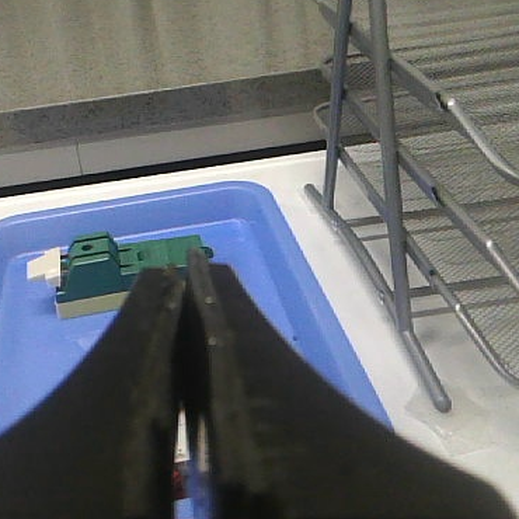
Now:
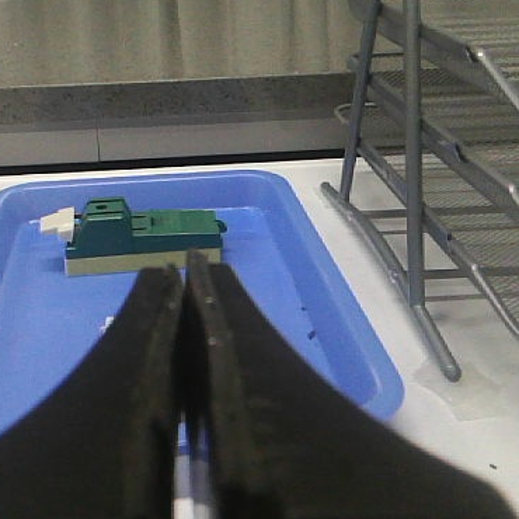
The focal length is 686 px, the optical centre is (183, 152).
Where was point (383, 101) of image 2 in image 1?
[359, 117]
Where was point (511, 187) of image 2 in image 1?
[488, 241]
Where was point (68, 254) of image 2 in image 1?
[58, 299]
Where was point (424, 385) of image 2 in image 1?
[416, 417]
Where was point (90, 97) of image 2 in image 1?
[66, 116]
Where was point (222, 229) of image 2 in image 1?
[209, 255]
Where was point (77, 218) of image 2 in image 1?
[64, 258]
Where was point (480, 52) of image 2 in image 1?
[450, 101]
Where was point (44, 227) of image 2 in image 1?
[31, 274]
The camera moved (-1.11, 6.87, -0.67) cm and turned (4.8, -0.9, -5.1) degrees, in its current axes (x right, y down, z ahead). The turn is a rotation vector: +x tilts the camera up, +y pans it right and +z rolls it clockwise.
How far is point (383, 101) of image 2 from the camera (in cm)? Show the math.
In image 1: (359, 117)
Lens distortion: small
Without the rotation = (359, 117) rotated by (-4.8, 0.9, 5.1) degrees = (370, 191)
Disparity in y = 191 - 101 = 90 px
Pixels from centre = 191 - 152 = 39 px
Depth = (focal length × move down - pixels from centre × move ahead) / disparity = (686 × 6.87 - 39 × (-0.67)) / 90 = (4712.82 - (-26.13)) / 90 = 4738.95 / 90 = 52.7 cm
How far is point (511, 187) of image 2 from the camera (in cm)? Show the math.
In image 1: (488, 241)
Lens distortion: small
Without the rotation = (488, 241) rotated by (-4.8, 0.9, 5.1) degrees = (494, 329)
Disparity in y = 329 - 187 = 142 px
Pixels from centre = 329 - 152 = 177 px
Depth = (focal length × move down - pixels from centre × move ahead) / disparity = (686 × 6.87 - 177 × (-0.67)) / 142 = (4712.82 - (-118.59)) / 142 = 4831.41 / 142 = 34.0 cm
